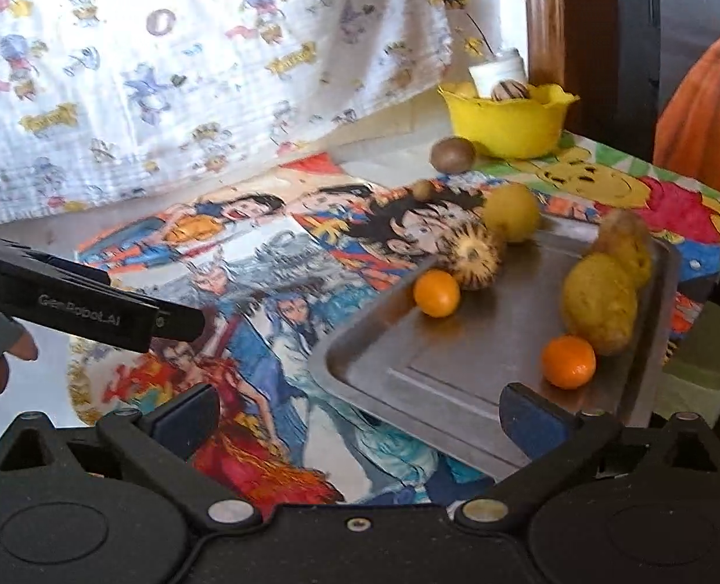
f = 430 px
Measured from the camera, point (387, 499) is 19.5 centimetres away.
Point (643, 406) and point (387, 499) are 14.6 centimetres apart.
The image puts point (716, 184) at a depth of 60.8 centimetres.
The estimated depth of point (684, 409) from the camera is 56.8 centimetres.
Seen from the camera, point (460, 114) lies further off than point (159, 0) by about 20.5 centimetres.
The z-distance from the camera to point (643, 406) is 19.6 centimetres.
In camera coordinates, point (645, 130) has a depth of 70.2 centimetres.
